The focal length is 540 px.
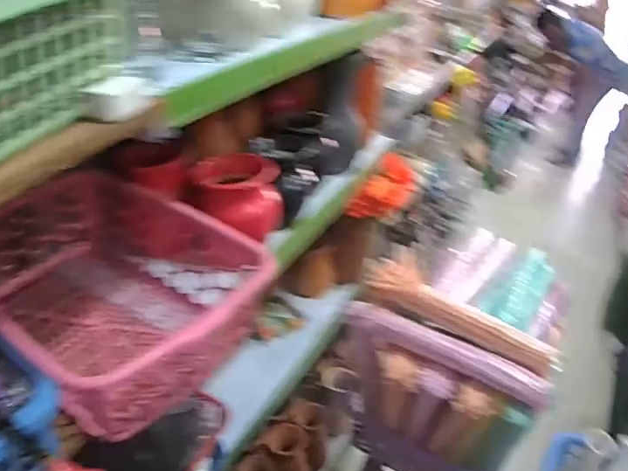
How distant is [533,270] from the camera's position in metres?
0.965

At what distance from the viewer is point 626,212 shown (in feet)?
10.773

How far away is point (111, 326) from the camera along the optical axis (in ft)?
2.355

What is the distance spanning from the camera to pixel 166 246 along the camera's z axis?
0.835 metres

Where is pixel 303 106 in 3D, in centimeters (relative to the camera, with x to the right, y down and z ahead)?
(-1.9, -27.4, 112.1)

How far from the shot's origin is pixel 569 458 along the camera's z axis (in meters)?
0.886

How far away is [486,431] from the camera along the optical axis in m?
0.738

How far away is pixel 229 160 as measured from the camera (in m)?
0.850

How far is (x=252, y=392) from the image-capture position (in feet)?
3.805

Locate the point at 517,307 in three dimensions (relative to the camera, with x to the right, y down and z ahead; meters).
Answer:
(0.355, 0.121, 0.877)

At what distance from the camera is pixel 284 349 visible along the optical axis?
49.13 inches
